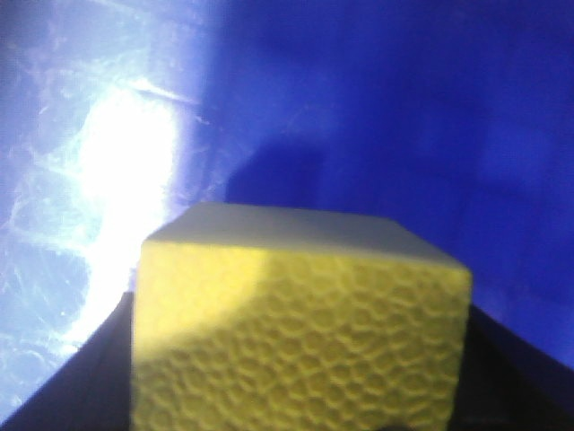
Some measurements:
Tell me the distance from the viewpoint to the yellow foam block seen at x=300, y=333.
Answer: 7.5 cm
At what distance from the camera does the spot at x=48, y=294 appear?
Answer: 15.6 cm
How far is the yellow foam block seen at x=300, y=333 to the spot at x=48, y=294?
Answer: 11.8 cm
Which is more close to camera, the spot at x=263, y=375 or the spot at x=91, y=31?
Answer: The spot at x=263, y=375
distance from the spot at x=330, y=386 to the spot at x=263, y=375?
Answer: 1.2 cm
